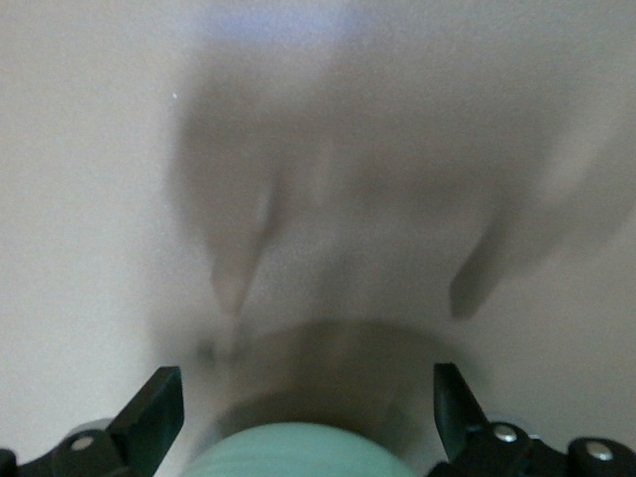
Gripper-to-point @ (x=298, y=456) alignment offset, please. In the plane normal to the approach direction, the tool must move to align with the point @ (x=298, y=456) by 0.4cm to the left and 2.7cm down.
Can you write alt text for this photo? Two black gripper fingers on either side of a rounded pale green object, with soft shadows across a plain light surface.
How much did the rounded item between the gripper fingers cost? The photo can't show that.
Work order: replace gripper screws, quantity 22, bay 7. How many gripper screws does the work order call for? The work order calls for 22 gripper screws.
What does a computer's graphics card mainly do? It renders images for the display.
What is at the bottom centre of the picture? It is a smooth, rounded, pale green object, only partly in view, and I'm not sure exactly what it is.
